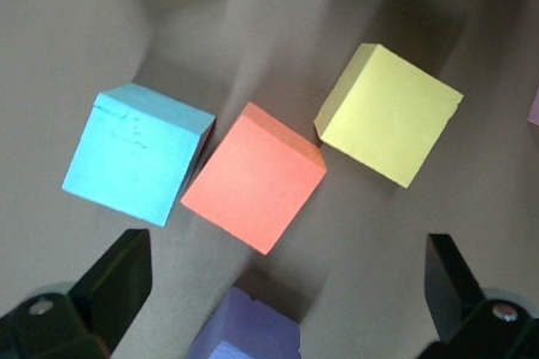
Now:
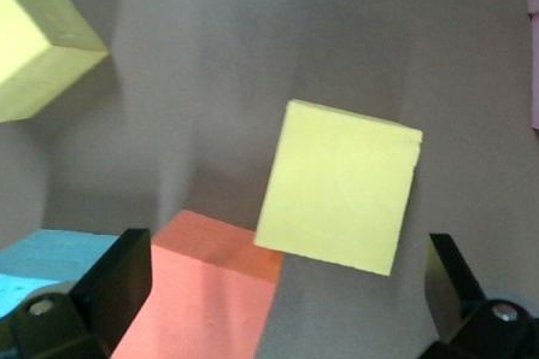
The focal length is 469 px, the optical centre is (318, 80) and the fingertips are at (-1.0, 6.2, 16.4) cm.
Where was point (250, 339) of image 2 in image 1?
[295, 204]
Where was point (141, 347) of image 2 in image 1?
[215, 187]
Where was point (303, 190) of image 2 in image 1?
[367, 110]
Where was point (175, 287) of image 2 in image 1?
[252, 151]
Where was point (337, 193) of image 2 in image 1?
[390, 120]
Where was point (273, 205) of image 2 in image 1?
[343, 113]
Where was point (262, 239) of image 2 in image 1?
[327, 136]
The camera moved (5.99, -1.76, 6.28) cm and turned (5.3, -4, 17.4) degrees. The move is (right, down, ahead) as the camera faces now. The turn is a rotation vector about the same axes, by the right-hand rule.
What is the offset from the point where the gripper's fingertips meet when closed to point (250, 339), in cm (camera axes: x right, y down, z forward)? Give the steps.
Same point in image 1: (295, 204)
Lens distortion: small
Corrected for the turn = (295, 204) rotated by (-5.3, 4, -17.4) degrees = (373, 248)
Disparity in x = 373 - 250 = 123 px
Pixels from centre = 373 - 318 = 55 px
Depth = (focal length × move right - pixels from centre × move ahead) / disparity = (469 × 5.99 - 55 × 6.28) / 123 = (2809.31 - 345.4) / 123 = 2463.91 / 123 = 20.0 cm
Right of the camera = (x - centre x) × depth / focal length = (250 - 318) × 20.0 / 469 = -2.9 cm
Down from the camera = (y - centre y) × depth / focal length = (339 - 80) × 20.0 / 469 = 11.0 cm
Offset = (right, down, depth) - fingertips = (-2.9, 11.0, 20.0) - (-1.0, 6.2, 16.4) = (-1.9, 4.8, 3.6) cm
Between the fingers? no
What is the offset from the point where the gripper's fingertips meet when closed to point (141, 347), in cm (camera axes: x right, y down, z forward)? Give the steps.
Same point in image 1: (215, 187)
Lens distortion: small
Corrected for the turn = (215, 187) rotated by (-5.3, 4, -17.4) degrees = (290, 253)
Disparity in x = 290 - 141 = 149 px
Pixels from centre = 290 - 318 = -28 px
Depth = (focal length × move right - pixels from centre × move ahead) / disparity = (469 × 5.99 - (-28) × 6.28) / 149 = (2809.31 - (-175.84)) / 149 = 2985.15 / 149 = 20.0 cm
Right of the camera ≈ -7.7 cm
Down from the camera ≈ 11.5 cm
Offset = (right, down, depth) - fingertips = (-7.7, 11.5, 20.0) - (-1.0, 6.2, 16.4) = (-6.7, 5.3, 3.6) cm
Between the fingers? no
